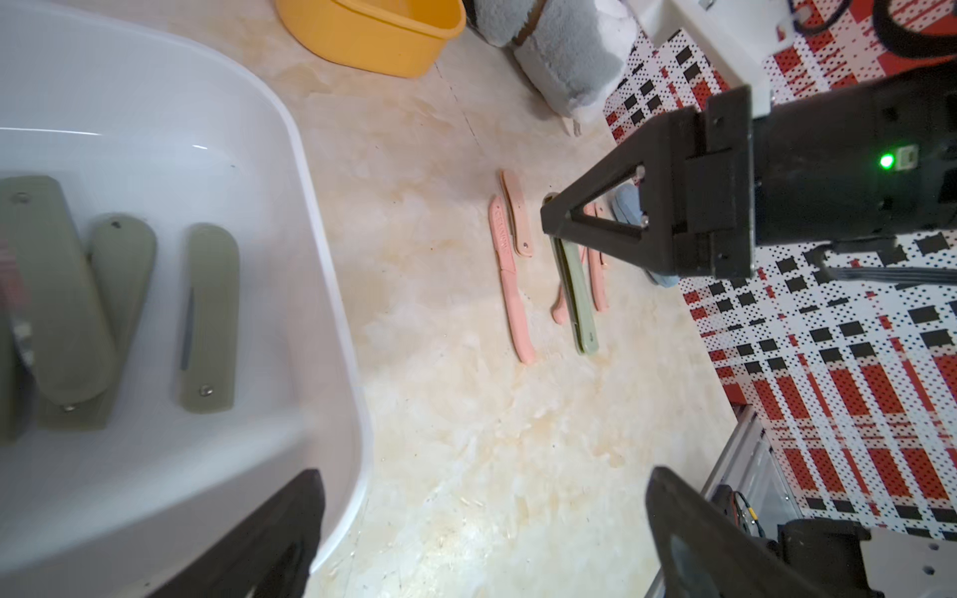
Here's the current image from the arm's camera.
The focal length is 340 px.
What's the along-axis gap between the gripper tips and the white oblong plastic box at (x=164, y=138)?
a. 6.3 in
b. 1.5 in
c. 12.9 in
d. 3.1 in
a
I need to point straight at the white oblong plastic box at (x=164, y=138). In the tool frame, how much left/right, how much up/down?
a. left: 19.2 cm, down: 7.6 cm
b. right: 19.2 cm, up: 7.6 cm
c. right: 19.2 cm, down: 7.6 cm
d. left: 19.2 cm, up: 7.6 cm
d
